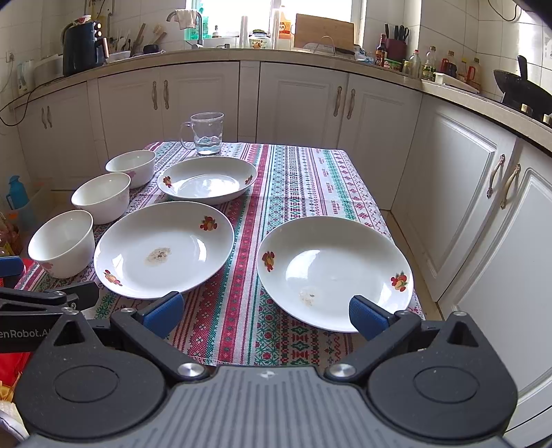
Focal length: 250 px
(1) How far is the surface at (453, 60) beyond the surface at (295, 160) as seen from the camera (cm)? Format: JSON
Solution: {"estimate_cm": 27.9}
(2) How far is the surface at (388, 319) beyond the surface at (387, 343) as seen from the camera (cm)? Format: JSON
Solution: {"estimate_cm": 2.5}
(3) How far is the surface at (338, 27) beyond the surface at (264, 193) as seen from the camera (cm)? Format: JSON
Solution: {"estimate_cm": 64.0}
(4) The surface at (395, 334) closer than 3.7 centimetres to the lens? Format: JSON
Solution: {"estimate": false}
